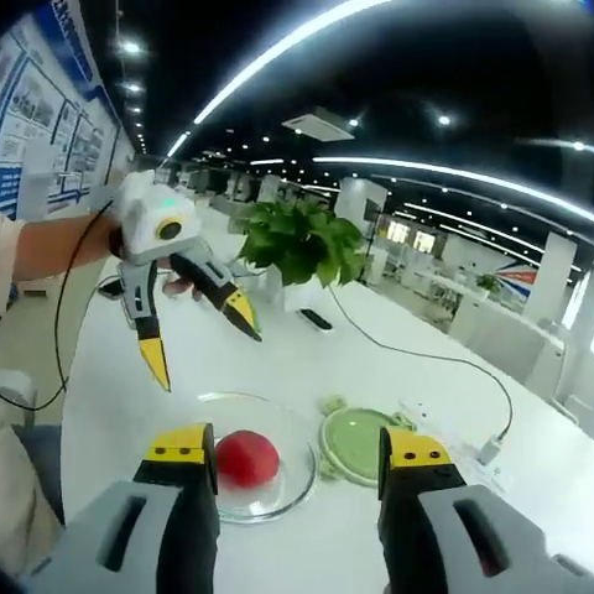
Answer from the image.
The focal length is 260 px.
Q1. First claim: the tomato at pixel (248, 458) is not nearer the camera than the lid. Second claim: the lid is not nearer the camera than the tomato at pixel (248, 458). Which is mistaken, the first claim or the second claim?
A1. the first claim

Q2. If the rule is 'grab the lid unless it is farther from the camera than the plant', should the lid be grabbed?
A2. yes

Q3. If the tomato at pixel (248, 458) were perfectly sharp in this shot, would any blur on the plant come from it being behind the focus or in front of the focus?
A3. behind the focus

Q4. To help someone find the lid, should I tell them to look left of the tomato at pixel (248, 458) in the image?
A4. no

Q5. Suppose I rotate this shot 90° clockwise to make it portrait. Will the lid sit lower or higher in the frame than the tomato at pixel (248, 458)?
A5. lower

